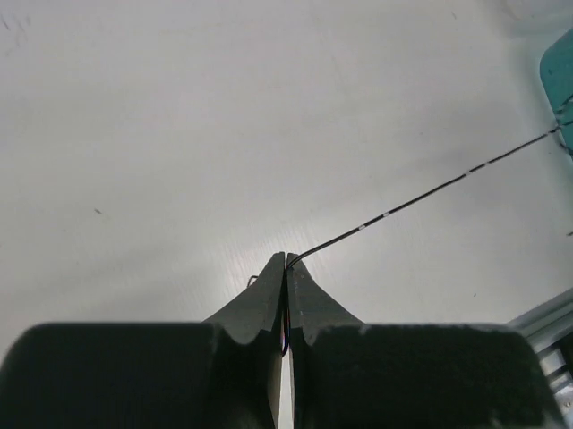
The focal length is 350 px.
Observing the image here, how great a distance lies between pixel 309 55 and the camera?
0.414 m

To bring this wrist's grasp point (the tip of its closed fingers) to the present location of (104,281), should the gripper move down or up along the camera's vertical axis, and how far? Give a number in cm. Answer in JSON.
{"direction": "down", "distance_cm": 3.6}

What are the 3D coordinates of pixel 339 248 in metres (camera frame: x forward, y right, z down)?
(0.386, 0.069, 0.028)

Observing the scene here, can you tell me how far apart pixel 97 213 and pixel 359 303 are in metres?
0.282

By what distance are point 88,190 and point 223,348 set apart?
349 mm

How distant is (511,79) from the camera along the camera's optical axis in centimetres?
48.8

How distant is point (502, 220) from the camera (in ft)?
1.467

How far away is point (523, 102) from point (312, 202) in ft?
1.197

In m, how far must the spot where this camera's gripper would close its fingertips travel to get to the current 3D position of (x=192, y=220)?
0.221

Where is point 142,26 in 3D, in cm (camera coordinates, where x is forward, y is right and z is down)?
(37.2, -14.2, -21.1)

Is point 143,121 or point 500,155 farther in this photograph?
point 500,155

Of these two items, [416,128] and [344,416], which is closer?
[344,416]

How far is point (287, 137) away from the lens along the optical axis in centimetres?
39.1

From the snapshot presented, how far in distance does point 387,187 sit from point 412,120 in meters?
0.099

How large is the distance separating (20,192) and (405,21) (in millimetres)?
490

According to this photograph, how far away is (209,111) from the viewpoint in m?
0.375

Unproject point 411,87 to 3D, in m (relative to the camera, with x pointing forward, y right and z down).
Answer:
(0.443, 0.174, -0.175)

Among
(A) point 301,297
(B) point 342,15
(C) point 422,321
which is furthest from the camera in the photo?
(B) point 342,15

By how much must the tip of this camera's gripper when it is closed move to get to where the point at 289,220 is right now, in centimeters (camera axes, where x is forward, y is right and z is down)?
(22.7, 1.5, -2.0)

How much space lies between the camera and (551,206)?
471 millimetres

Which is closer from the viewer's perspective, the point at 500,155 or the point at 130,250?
the point at 130,250

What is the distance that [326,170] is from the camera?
396 millimetres

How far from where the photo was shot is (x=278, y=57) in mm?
404

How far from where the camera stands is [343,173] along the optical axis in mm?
401

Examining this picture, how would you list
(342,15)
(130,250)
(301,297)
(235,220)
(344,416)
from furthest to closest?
(342,15) > (235,220) > (130,250) > (301,297) > (344,416)

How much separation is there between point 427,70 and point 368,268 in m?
0.278

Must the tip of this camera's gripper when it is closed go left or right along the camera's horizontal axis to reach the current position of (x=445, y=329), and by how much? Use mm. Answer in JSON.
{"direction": "right", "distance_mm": 18}
